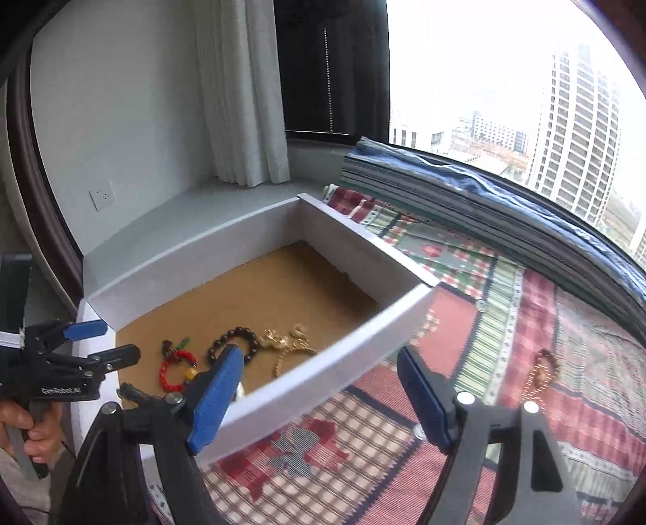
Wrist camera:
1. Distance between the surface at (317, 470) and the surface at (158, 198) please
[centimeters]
100cm
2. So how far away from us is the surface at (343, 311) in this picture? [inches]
15in
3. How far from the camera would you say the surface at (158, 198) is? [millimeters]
784mm
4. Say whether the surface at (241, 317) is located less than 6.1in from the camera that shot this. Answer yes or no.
No
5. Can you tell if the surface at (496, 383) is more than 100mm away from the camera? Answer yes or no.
Yes
